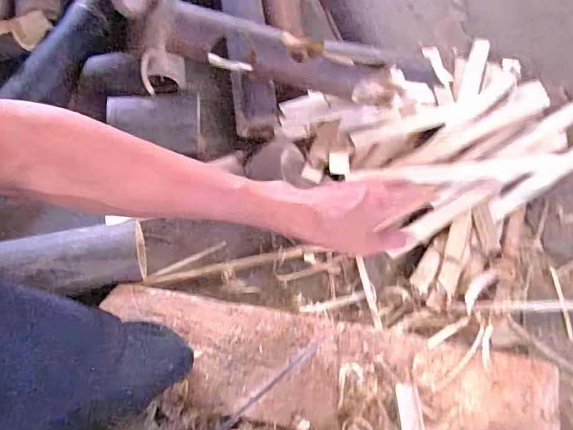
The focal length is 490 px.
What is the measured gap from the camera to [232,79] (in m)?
0.703

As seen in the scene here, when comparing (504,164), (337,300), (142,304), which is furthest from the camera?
(504,164)

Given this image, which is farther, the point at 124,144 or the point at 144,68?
the point at 144,68

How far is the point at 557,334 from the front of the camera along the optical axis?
2.129ft

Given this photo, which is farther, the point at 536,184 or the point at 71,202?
the point at 536,184

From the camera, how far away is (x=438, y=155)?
2.296ft

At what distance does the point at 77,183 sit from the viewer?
1.188 ft

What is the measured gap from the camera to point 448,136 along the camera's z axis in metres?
0.715

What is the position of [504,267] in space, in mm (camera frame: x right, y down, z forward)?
(279, 65, 676)

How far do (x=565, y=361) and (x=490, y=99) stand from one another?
36.7 centimetres

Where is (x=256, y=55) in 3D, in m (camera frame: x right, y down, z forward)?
(-0.045, -0.229, 0.681)

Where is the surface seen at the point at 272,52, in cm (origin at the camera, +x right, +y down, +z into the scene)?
(-2.3, -23.1, 67.7)

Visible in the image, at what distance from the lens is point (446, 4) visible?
87.2cm

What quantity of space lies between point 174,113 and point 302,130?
181 mm

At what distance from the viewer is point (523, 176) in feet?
2.366

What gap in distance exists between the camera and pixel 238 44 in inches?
26.33

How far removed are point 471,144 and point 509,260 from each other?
16.4cm

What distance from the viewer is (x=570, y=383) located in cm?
63.2

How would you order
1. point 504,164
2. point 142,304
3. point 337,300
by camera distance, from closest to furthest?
point 142,304, point 337,300, point 504,164

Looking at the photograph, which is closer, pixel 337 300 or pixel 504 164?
pixel 337 300

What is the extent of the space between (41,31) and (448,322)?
2.454 ft

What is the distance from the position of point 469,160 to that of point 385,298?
22.9cm

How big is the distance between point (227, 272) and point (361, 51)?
363mm
